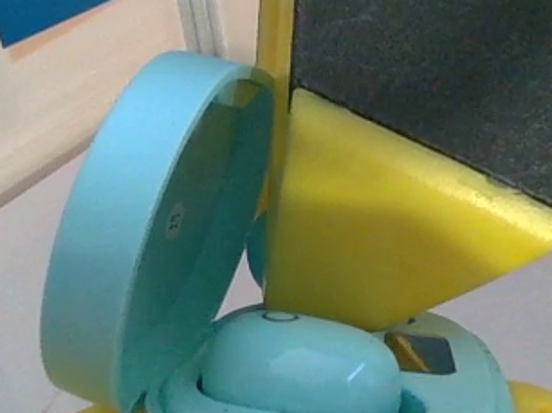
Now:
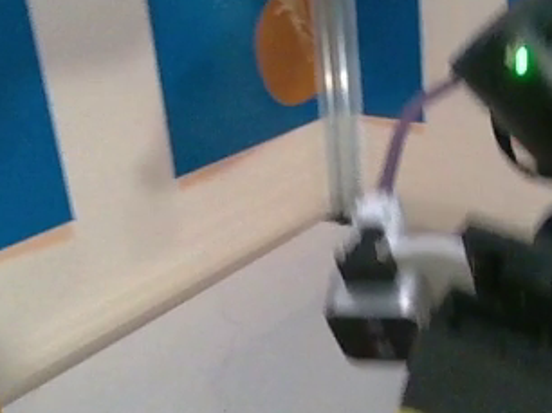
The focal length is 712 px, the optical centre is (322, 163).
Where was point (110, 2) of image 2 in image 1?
out of view
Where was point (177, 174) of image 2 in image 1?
[4, 42]
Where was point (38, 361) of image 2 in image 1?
out of view
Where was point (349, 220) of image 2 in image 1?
hidden
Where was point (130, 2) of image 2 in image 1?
out of view
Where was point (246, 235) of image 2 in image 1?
[98, 107]
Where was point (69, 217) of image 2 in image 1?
out of view
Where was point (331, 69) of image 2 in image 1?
out of view
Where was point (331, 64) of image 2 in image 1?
out of view
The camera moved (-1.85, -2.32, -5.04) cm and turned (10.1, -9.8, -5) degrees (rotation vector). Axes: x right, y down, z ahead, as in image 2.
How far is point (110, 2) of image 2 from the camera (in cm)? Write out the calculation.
Match in image 1: out of view, so can't triangulate
Estimated depth ≈ 68.5 cm
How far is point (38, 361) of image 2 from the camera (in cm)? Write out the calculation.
Match in image 1: out of view, so can't triangulate
Estimated depth ≈ 67.8 cm
